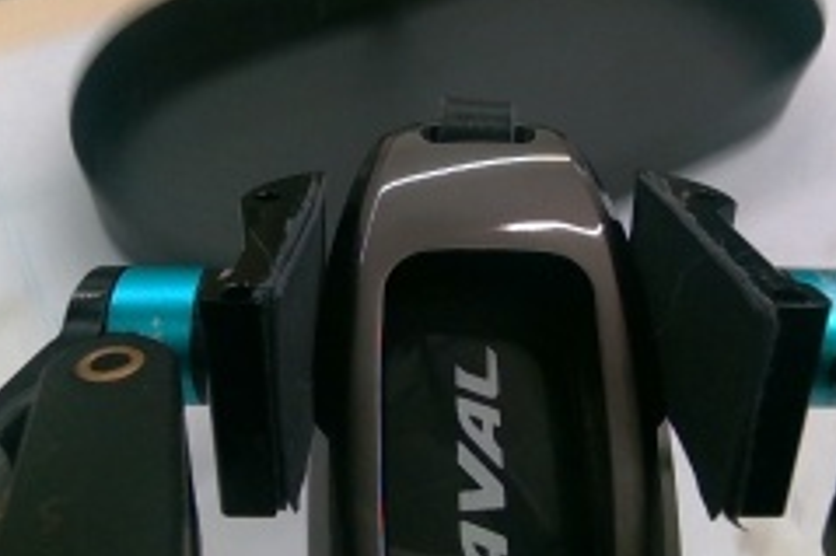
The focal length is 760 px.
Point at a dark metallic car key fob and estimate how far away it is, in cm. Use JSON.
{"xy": [480, 480], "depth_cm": 8.4}
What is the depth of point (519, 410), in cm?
8.7
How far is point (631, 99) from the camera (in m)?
0.305
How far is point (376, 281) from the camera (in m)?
0.090
